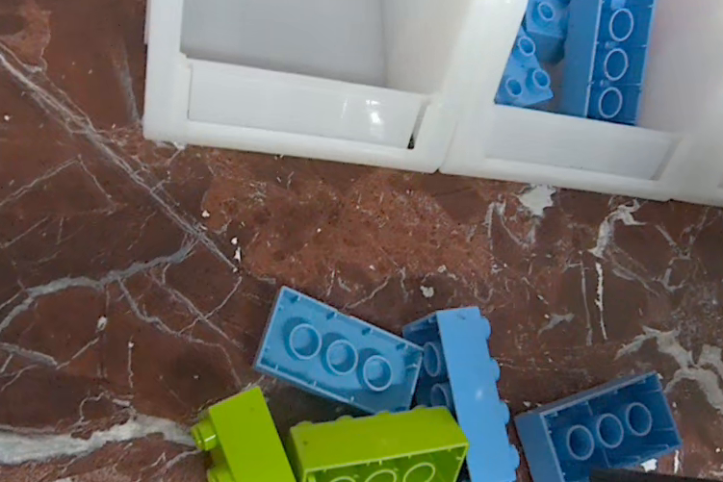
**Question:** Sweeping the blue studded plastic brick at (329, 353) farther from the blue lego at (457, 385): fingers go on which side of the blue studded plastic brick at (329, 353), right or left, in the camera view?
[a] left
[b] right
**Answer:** b

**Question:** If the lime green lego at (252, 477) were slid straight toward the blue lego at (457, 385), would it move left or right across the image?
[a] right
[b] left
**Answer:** a

